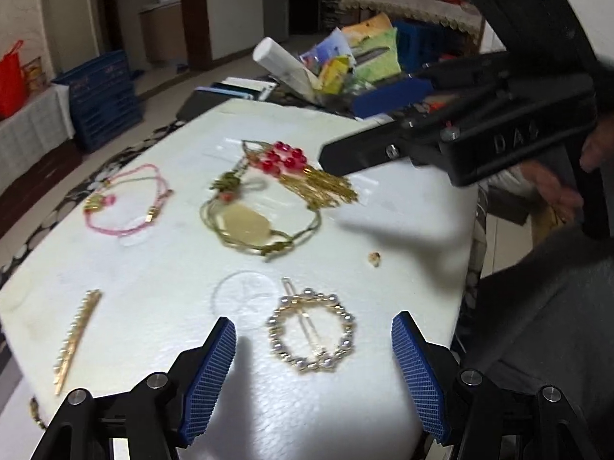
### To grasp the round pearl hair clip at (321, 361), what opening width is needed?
~4 cm

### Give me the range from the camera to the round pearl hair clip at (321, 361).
~12 cm

